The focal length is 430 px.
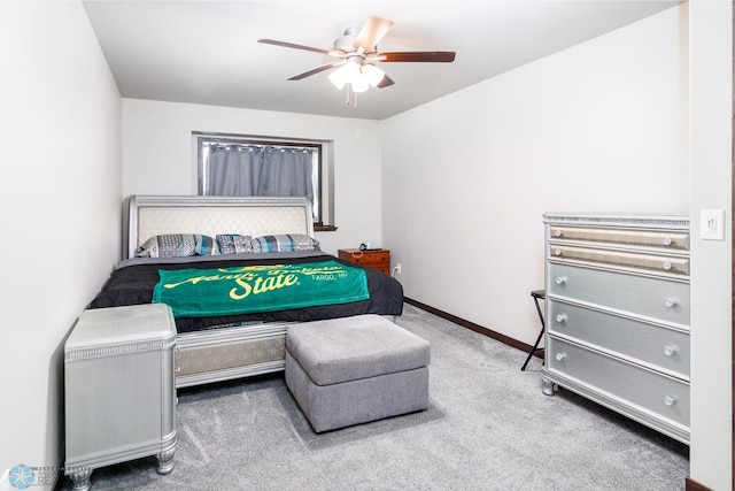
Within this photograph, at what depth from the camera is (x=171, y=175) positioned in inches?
193

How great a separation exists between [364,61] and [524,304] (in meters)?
2.36

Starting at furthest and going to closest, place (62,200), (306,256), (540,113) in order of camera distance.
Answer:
(306,256), (540,113), (62,200)

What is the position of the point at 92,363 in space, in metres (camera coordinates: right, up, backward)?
(-1.19, -0.51, -1.86)

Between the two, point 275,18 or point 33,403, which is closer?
point 33,403

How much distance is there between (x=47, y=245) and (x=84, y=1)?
5.33 ft

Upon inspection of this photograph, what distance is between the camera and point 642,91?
2.76m

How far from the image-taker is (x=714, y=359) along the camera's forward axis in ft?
5.46

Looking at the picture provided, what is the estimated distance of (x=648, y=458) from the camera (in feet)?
6.97

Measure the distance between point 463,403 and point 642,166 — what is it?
191 centimetres

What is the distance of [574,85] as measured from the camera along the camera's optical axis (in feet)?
10.5

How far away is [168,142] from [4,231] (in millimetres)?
3820

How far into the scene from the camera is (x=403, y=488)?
191 cm

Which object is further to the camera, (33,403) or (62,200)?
(62,200)

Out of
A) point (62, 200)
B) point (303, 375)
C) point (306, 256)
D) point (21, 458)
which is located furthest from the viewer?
point (306, 256)

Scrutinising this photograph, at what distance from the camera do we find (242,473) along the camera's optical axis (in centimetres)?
203

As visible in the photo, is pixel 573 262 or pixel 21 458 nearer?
pixel 21 458

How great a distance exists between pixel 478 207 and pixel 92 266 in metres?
3.25

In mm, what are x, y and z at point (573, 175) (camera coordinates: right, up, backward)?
(1552, 528, -3246)

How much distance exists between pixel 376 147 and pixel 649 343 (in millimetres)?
4390

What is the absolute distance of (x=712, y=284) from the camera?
1670mm

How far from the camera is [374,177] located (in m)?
5.98

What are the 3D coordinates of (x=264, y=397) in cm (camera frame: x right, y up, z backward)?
(-68, -101, -286)
